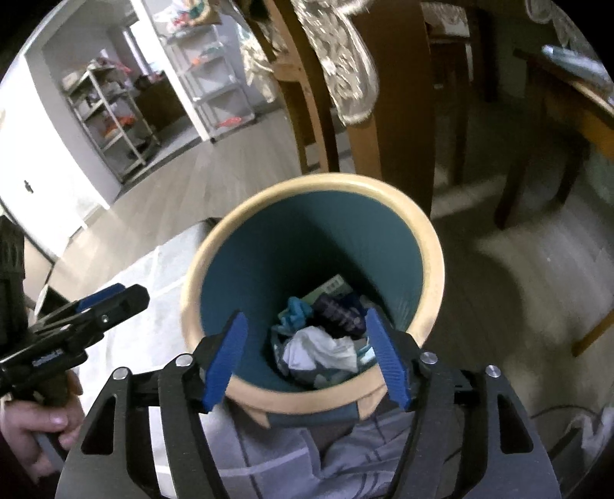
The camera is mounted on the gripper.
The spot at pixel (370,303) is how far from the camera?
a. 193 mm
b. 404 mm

b

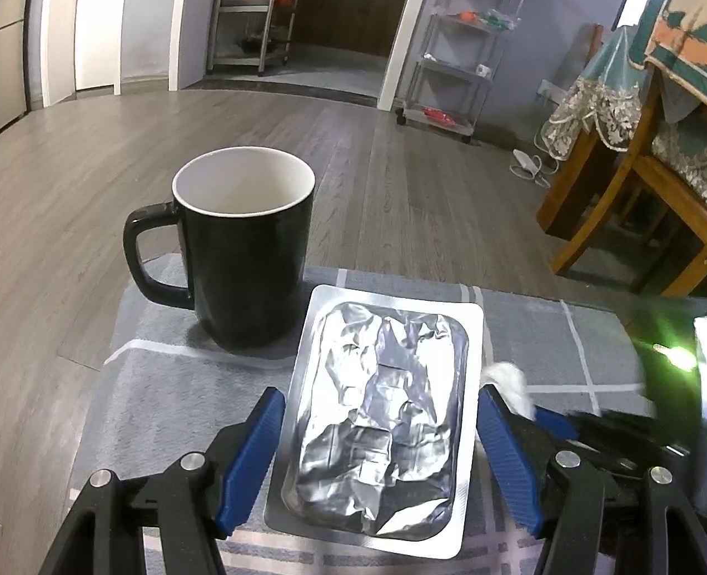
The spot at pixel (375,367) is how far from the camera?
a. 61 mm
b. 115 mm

b

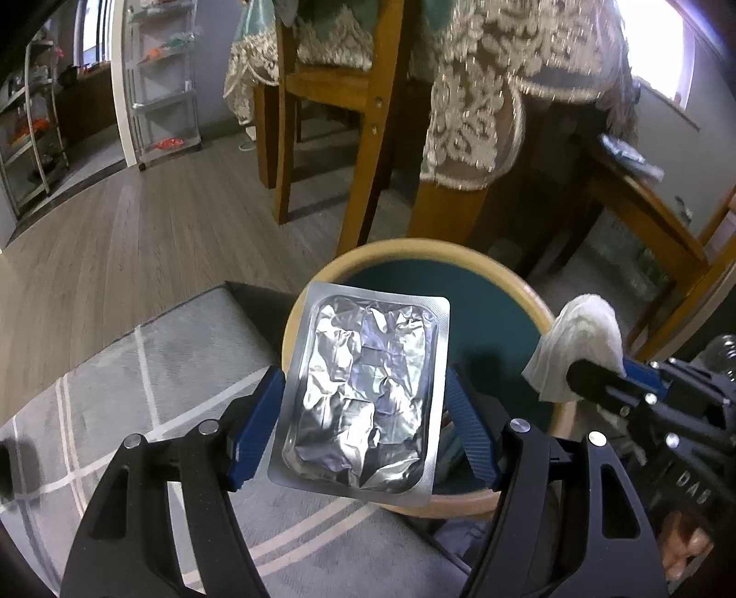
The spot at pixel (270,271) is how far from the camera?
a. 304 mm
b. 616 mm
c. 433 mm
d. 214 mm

b

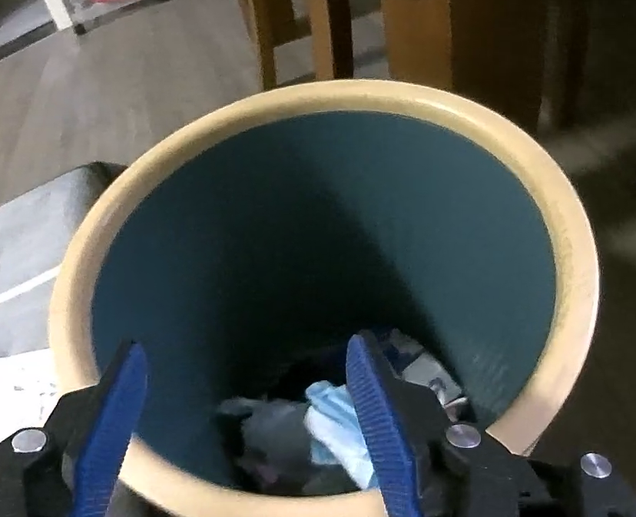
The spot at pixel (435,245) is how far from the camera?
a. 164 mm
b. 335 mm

b

